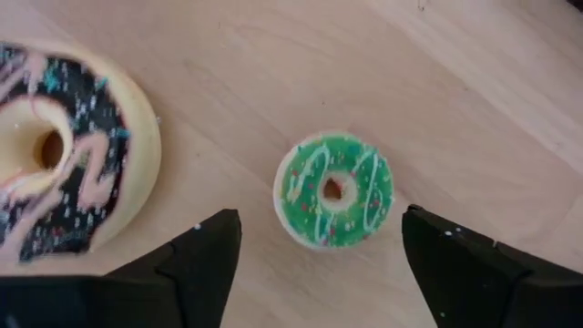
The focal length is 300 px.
1. Does the point at x=22, y=256 appear closer to the camera than the point at x=93, y=268 in this picture?
[A] Yes
[B] No
A
2. What's the distance from my viewpoint to the green donut @ x=332, y=189?
[A] 8 cm
[B] 12 cm
B
3. what is distance of the point at x=393, y=122 to the camera
[A] 5 cm
[B] 8 cm
[C] 14 cm
C
4. I'd like the distance from the camera to the point at x=398, y=302.
[A] 9 cm
[B] 13 cm
B
5. What's the range from the camera to the point at x=515, y=196?
[A] 8 cm
[B] 5 cm
[C] 14 cm
C
